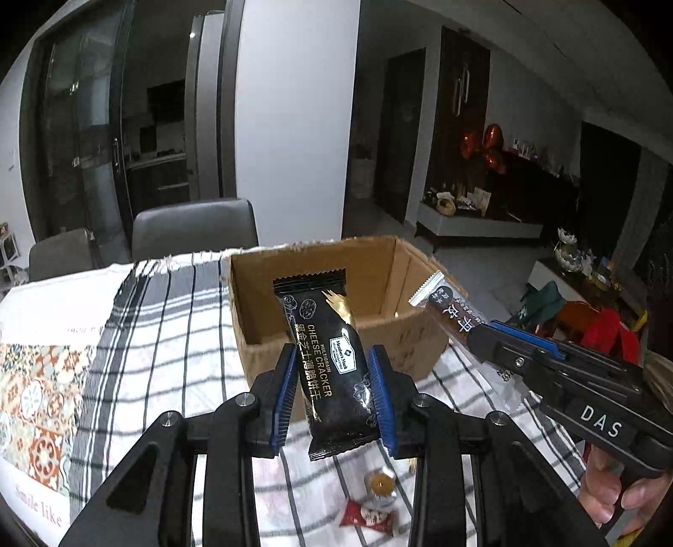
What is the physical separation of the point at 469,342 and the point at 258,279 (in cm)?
24.9

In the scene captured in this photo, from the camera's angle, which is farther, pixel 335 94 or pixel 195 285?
pixel 335 94

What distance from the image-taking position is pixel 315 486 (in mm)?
204

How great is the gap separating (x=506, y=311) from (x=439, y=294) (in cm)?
193.9

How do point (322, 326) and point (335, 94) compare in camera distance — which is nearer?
point (322, 326)

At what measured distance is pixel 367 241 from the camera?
344mm

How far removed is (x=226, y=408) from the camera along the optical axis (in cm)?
7.0

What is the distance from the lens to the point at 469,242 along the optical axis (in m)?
2.599

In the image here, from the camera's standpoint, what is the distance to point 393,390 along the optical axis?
0.274 ft

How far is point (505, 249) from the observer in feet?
8.793

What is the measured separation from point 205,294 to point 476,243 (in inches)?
112.59

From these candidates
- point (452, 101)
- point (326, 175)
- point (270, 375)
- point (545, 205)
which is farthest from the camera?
point (545, 205)

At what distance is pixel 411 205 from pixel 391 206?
47.9 centimetres

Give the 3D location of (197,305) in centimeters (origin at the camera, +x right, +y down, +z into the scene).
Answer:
(-25.8, 5.7, 43.4)

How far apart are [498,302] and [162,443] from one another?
2166 mm

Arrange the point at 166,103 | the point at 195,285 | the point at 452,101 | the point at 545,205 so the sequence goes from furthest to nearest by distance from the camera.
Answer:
the point at 545,205
the point at 166,103
the point at 452,101
the point at 195,285

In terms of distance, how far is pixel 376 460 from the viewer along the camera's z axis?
23.4 centimetres

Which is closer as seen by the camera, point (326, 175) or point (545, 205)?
point (326, 175)

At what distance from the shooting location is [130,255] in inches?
50.85

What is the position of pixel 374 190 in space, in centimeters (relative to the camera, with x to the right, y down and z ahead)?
(53.9, -117.5, 352.2)

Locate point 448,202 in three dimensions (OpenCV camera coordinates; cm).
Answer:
(102.5, -65.6, 216.6)

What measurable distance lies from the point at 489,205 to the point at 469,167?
490 mm

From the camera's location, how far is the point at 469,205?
7.436 feet
